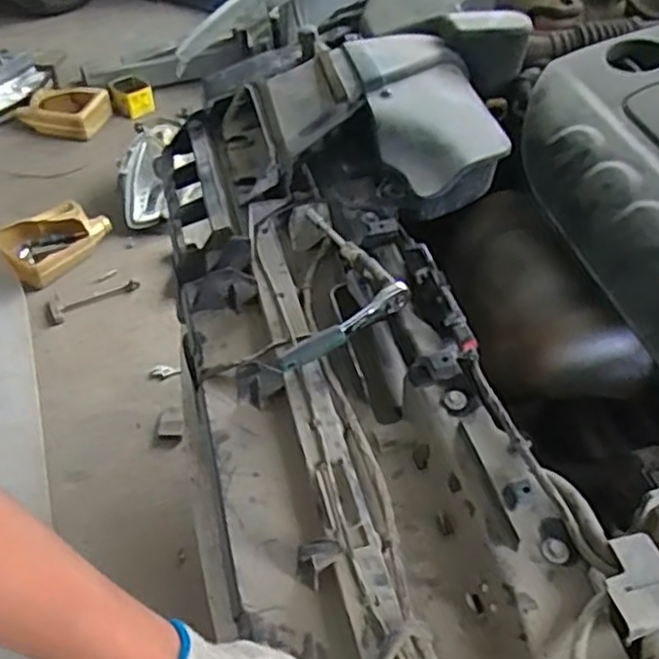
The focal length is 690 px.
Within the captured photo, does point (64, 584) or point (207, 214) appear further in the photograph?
point (207, 214)

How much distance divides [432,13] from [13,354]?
1.310m

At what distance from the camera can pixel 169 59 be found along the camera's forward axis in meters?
2.548

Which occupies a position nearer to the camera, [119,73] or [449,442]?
[449,442]

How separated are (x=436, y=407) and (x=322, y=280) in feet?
0.693

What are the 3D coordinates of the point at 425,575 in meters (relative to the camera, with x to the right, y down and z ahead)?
(0.075, 0.191, 0.532)

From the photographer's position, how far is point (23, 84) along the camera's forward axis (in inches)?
98.85

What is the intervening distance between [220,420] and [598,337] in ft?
1.414

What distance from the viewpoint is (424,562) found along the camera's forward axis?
0.539 meters

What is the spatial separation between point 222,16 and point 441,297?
23.02 inches

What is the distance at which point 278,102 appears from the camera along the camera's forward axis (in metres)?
0.875

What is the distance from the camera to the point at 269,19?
105.0 centimetres

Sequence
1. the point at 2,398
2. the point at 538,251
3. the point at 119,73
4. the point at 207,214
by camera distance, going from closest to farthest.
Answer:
the point at 207,214
the point at 538,251
the point at 2,398
the point at 119,73

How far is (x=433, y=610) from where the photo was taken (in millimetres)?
511

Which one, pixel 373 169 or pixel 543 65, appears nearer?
pixel 373 169

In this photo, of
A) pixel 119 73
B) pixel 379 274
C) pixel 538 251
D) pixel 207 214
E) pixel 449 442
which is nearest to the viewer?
pixel 449 442

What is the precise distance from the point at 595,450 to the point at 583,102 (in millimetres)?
449

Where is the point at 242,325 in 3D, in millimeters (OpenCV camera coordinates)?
(-90, -4, 711)

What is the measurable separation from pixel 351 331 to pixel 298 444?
125mm

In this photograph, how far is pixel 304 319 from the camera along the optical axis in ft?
2.298

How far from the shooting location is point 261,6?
1.015m

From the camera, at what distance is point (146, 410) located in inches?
64.71

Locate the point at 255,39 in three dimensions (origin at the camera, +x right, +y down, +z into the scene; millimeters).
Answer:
(-112, -440, 1050)
